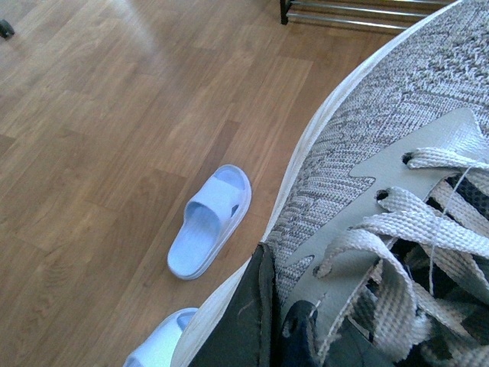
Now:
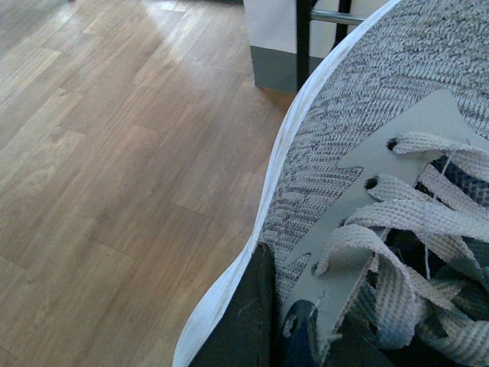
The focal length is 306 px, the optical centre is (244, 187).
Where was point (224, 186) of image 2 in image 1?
hidden
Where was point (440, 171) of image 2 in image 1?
moved
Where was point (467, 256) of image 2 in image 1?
on the gripper
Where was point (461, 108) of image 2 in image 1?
moved
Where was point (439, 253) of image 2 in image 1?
on the gripper
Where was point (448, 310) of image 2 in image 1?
on the gripper
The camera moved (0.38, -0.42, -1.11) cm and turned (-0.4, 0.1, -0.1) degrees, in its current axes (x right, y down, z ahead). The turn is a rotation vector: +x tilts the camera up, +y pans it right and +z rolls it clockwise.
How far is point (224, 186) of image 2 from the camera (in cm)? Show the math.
In image 1: hidden, so can't triangulate
Depth by eye ~ 68.3 cm
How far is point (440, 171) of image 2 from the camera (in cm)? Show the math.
In image 1: it moved, so can't triangulate
Depth by eye ~ 7.4 cm
